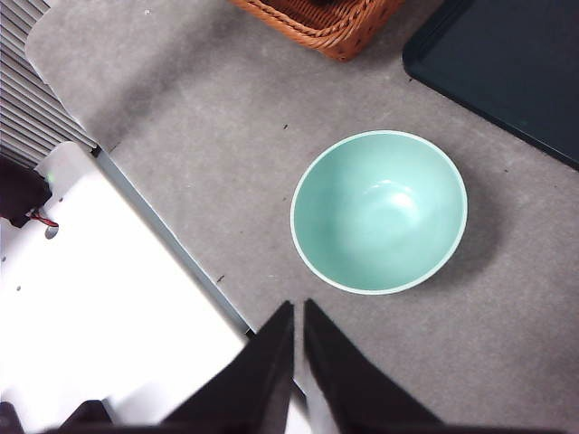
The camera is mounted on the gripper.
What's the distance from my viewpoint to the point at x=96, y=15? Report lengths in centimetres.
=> roughly 58.0 cm
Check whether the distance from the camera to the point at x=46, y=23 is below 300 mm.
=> no
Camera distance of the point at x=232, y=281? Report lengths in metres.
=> roughly 0.359 m
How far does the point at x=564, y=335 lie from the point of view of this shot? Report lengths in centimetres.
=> roughly 26.2 cm
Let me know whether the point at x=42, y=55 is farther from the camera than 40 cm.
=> yes
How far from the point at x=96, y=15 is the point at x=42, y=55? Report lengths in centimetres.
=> roughly 10.0 cm
